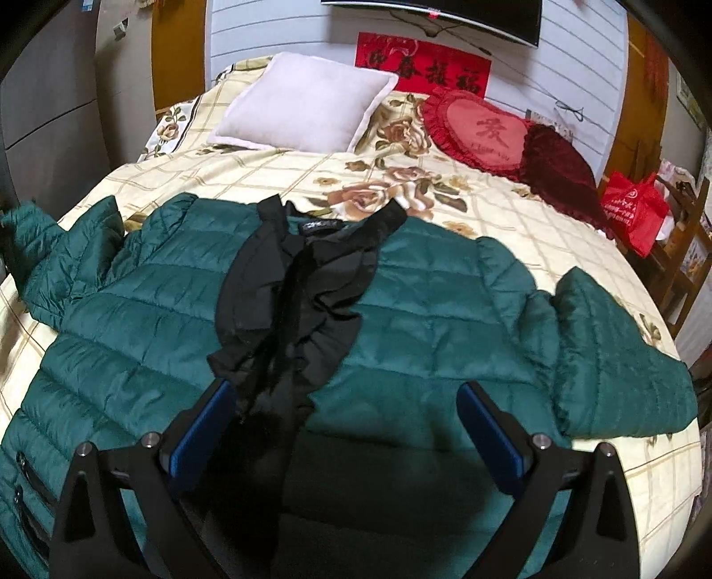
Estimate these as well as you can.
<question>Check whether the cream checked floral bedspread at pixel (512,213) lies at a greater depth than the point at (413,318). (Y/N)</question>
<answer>Y</answer>
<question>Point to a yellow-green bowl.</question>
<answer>not in view</answer>
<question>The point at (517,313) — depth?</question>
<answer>19.8cm</answer>
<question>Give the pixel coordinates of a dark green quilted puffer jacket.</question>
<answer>(423,311)</answer>
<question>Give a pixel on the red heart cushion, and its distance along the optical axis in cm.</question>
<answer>(485,128), 68.1cm</answer>
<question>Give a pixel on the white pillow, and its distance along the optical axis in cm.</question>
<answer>(307,102), 54.0cm</answer>
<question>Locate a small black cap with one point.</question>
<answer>not found</answer>
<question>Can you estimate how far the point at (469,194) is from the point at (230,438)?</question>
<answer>52.4cm</answer>
